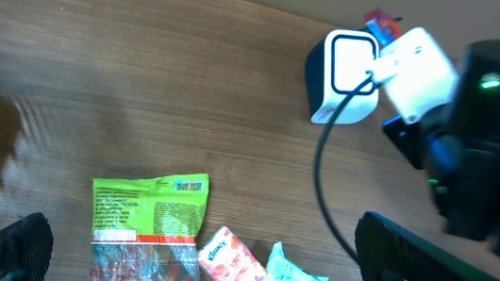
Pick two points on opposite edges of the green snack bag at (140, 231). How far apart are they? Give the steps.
Physical span ≈ 12.1 cm
Edge pixels: (92, 231), (197, 231)
Apparent span = 197 − 92 = 105 px
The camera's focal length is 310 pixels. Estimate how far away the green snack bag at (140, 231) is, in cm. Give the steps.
Distance = focal length × physical span / apparent span = 310 × 12.1 / 105 = 35.7 cm
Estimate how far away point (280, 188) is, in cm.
43.2
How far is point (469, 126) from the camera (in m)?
0.201
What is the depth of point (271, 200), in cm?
42.4
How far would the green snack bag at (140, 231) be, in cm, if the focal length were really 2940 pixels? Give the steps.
Distance = focal length × physical span / apparent span = 2940 × 12.1 / 105 = 338.8 cm
